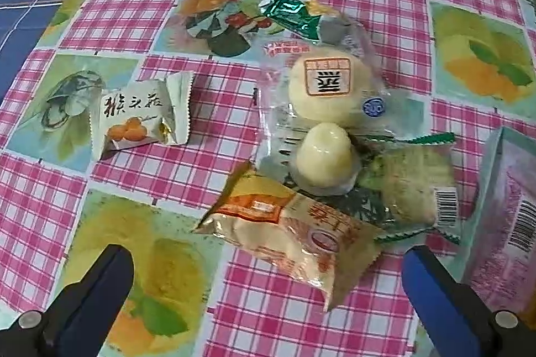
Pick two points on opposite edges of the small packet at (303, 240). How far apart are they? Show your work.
Actual span: about 9.3 cm
Edge pixels: (222, 192), (361, 275)
Span in pixels = sqrt((361 - 222)^2 + (275 - 192)^2) = 162 px
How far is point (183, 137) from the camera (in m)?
0.235
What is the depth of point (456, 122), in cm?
23.7
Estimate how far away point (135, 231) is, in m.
0.221
